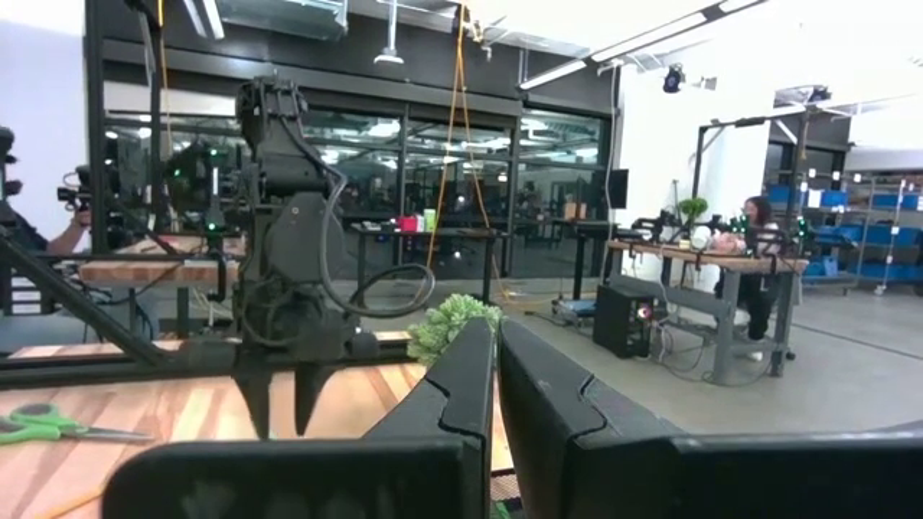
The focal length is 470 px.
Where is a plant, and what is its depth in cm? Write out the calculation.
Location: (434, 333)
Edges: (407, 348), (486, 306)
Span in pixels = sqrt((486 - 407)^2 + (348 - 306)^2) = 89 px
Actual span: about 11.6 cm
Depth = focal length * actual span / span in pixels = 470 * 11.6 / 89 = 61.3 cm
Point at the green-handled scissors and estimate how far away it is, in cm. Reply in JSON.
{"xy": [36, 423], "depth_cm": 50.2}
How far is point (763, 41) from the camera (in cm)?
474.5
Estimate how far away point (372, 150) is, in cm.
501.2
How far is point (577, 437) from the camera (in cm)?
6.0
